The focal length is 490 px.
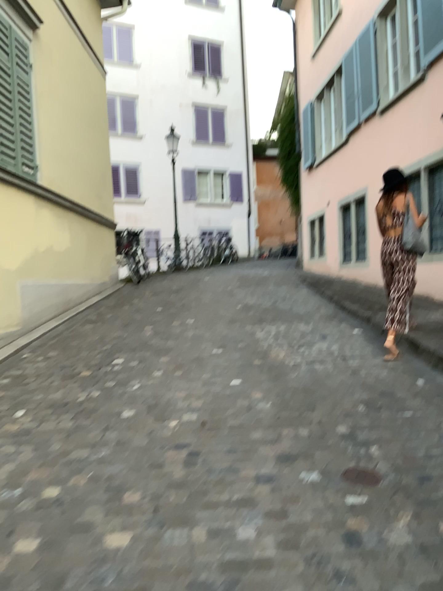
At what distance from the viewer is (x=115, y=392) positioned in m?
3.64

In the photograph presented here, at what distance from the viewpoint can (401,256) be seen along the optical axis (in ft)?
14.7

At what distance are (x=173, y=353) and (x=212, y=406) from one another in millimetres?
1390

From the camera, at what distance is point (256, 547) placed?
76.1 inches

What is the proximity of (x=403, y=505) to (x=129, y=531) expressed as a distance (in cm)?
120

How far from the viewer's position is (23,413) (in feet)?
10.8

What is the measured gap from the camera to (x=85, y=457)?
2.67m

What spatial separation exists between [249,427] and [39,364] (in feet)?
7.38

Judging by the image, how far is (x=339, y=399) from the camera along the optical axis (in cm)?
341

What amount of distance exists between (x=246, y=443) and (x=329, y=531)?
831 millimetres

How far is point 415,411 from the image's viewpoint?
10.4 feet

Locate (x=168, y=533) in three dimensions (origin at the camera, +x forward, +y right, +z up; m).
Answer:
(2.02, -0.21, -1.00)

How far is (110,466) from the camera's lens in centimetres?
256

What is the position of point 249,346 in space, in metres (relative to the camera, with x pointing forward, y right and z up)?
(4.84, 0.28, -0.56)

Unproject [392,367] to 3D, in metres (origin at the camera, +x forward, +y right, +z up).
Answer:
(4.02, 1.40, -0.63)

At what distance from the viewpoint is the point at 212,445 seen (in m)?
2.77

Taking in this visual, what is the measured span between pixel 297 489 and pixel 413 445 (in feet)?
2.61
